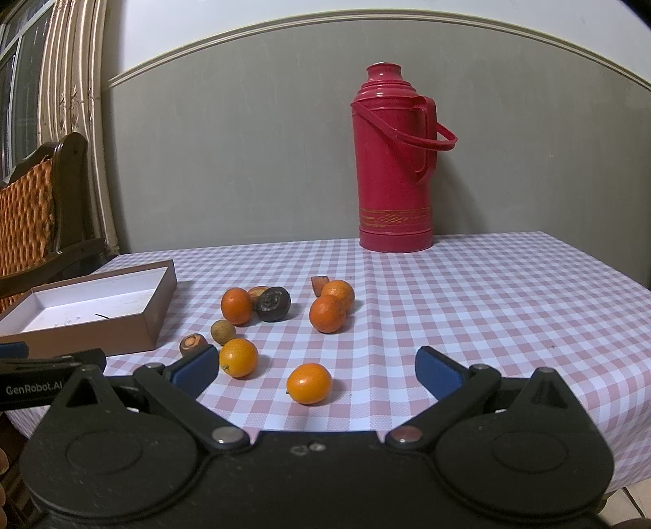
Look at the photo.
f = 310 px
If the true camera distance of the dark round fruit located at x=274, y=304 were mistakenly recorded as the distance of the tall red thermos, would the recorded value for the tall red thermos be too high or too low? too low
In a depth map from this camera where larger values mean farther, would the dark round fruit located at x=274, y=304 have a smaller value than the tall red thermos? yes
If a laser pointer's dot moved from the dark round fruit located at x=274, y=304 to the tall red thermos on a screen displaying this picture, would it travel left or right? right
Which way should the small brownish fruit located at x=223, y=332 slide to get farther from the centre of the photo, right or left? left
Going left to right through the image, is the dark round fruit located at x=274, y=304 the first of the tall red thermos and the dark round fruit located at x=274, y=304 you would count? yes
If this photo were rotated 180 degrees, which would then sit nearer the bottom edge, the small brownish fruit located at x=223, y=332 or the tall red thermos? the tall red thermos
